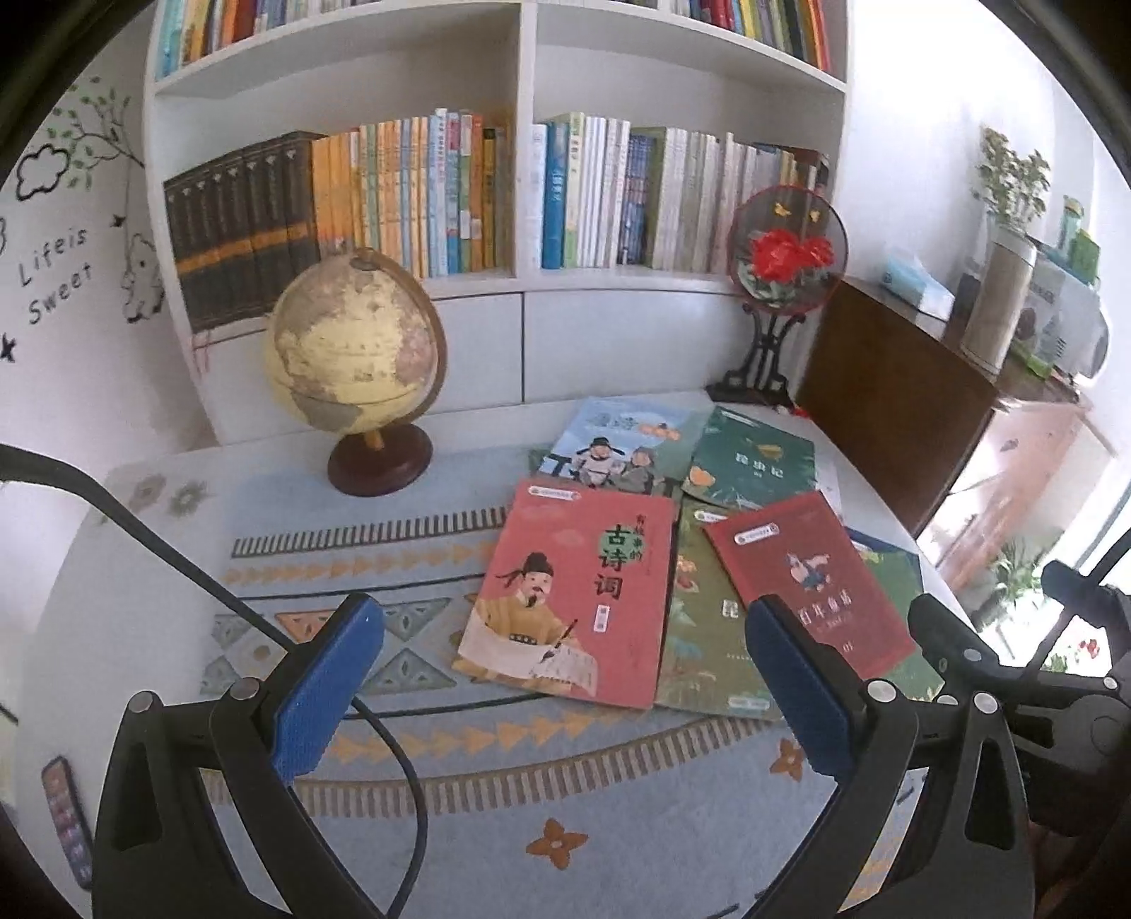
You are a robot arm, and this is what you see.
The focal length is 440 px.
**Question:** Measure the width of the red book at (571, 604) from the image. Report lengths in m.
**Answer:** Best guess: 0.165m.

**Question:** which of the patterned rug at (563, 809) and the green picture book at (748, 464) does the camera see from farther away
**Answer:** Farther: the green picture book

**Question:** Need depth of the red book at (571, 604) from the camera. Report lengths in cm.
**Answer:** About 36.7cm.

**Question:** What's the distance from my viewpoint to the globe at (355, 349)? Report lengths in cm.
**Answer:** That's 33.6cm.

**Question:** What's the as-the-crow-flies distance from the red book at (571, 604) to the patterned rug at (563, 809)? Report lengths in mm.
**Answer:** About 177mm, straight-line.

